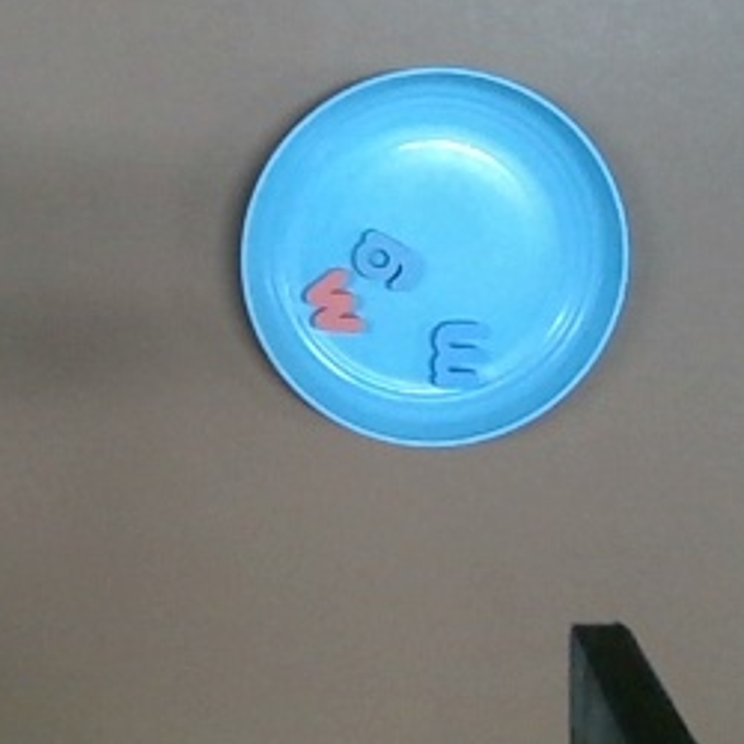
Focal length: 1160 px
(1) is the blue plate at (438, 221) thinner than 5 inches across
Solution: no
